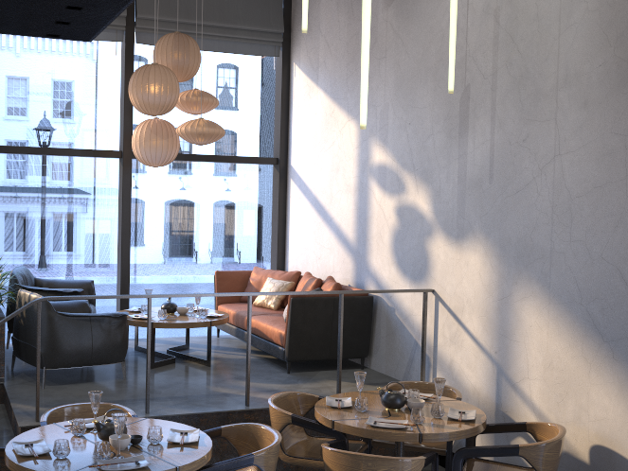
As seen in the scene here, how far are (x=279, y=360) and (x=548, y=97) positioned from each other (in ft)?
12.3

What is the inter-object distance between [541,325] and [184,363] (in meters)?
3.48

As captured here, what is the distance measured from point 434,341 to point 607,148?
235cm

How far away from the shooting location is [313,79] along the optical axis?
9.09 m

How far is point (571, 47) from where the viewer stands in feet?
18.0

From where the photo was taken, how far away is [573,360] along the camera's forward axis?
5.45 metres

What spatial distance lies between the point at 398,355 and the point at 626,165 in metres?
3.00

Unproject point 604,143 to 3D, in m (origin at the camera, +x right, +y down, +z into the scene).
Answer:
(1.77, -0.56, 5.21)

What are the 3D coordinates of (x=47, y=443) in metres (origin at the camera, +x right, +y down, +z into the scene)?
(-1.43, 1.12, 4.46)

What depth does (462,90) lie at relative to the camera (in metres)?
6.57

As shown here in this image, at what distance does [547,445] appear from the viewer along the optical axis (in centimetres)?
491

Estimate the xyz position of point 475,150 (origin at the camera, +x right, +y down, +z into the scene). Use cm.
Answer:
(122, -64, 641)

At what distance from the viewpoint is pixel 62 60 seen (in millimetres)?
25006

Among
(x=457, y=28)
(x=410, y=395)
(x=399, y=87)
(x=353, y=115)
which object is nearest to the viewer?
(x=410, y=395)

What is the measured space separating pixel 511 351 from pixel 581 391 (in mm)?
713

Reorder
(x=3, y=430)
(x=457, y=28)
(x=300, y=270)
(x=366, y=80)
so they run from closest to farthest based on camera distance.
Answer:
(x=366, y=80) → (x=3, y=430) → (x=457, y=28) → (x=300, y=270)

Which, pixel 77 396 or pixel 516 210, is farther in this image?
pixel 77 396

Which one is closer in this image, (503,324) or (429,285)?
(503,324)

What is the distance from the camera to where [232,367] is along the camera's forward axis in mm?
7705

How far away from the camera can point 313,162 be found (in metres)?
9.07

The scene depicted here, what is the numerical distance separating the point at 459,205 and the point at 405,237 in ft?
2.77

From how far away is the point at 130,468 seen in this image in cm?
406

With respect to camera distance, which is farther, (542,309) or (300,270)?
(300,270)
